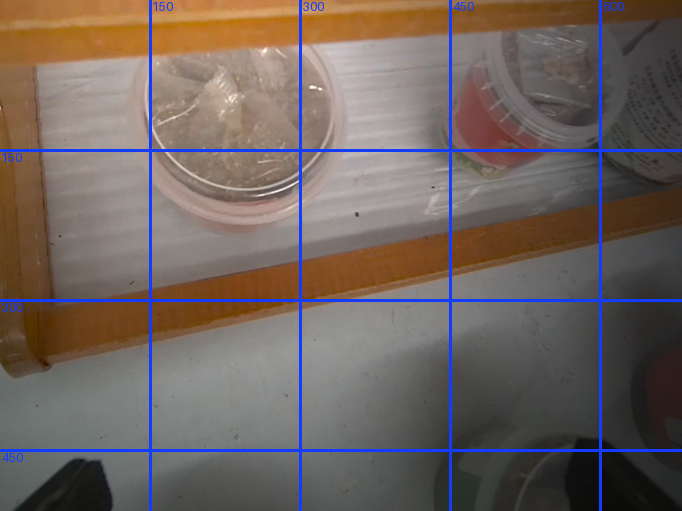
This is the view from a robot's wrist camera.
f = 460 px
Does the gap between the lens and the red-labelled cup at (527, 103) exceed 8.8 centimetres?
yes
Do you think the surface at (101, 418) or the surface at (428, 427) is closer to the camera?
the surface at (101, 418)
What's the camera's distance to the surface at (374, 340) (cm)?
24.6 centimetres
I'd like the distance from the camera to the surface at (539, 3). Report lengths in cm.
10.2 centimetres
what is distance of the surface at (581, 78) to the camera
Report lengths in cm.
21.0 centimetres
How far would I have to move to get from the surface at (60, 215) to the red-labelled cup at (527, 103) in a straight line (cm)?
21.6 centimetres
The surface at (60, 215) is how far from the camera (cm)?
20.7 centimetres
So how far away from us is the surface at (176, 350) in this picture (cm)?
21.5 centimetres
